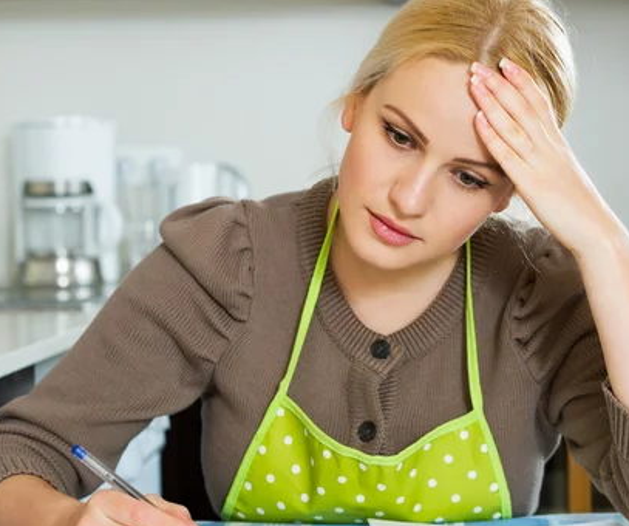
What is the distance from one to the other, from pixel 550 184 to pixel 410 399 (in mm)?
257

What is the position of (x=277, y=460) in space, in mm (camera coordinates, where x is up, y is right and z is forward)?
(-191, -36, 1246)

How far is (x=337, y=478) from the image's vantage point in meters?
1.21

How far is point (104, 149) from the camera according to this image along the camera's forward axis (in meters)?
2.81

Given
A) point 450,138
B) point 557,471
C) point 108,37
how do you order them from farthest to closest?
point 108,37 > point 557,471 > point 450,138

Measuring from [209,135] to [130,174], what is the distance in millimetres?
240

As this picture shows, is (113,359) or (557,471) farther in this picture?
(557,471)

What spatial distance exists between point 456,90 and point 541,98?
9 centimetres

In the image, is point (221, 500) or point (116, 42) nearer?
point (221, 500)

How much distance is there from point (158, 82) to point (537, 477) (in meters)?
1.92

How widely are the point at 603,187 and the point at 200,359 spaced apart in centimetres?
191

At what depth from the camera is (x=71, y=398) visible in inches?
47.9

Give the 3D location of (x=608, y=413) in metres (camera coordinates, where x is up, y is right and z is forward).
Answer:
(-0.13, 0.26, 1.13)

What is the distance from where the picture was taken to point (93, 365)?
1237mm

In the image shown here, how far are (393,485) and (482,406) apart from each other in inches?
5.0

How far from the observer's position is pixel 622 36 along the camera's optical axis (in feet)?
9.77

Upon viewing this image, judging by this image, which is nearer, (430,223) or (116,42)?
(430,223)

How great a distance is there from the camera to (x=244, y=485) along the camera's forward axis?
1260mm

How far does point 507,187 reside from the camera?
3.97 ft

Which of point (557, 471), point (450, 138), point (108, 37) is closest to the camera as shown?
point (450, 138)

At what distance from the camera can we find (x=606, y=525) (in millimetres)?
1103

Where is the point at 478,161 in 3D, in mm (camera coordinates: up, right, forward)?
(91, 147, 1158)

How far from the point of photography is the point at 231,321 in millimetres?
1287
